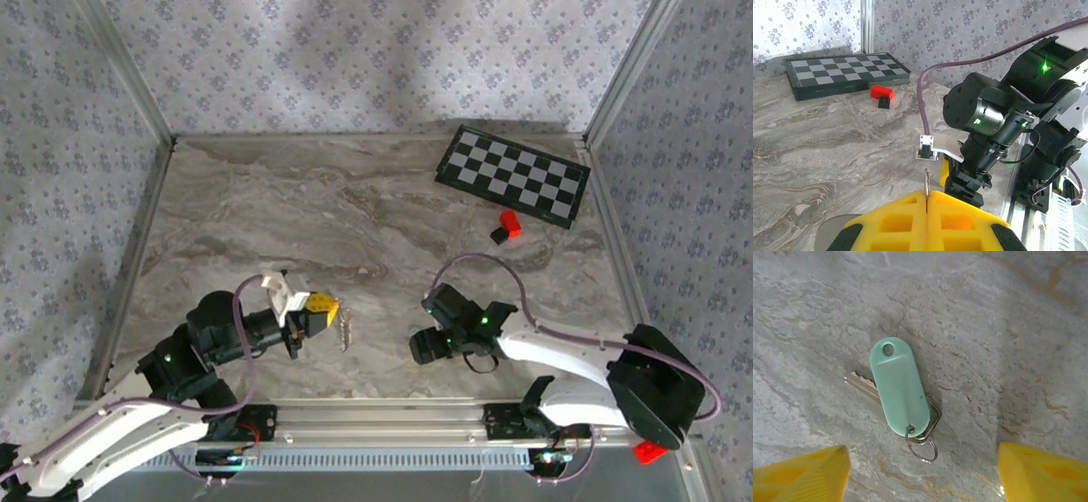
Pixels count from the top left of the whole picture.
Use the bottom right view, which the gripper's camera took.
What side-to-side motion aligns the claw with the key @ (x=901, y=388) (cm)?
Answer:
1.0 cm left
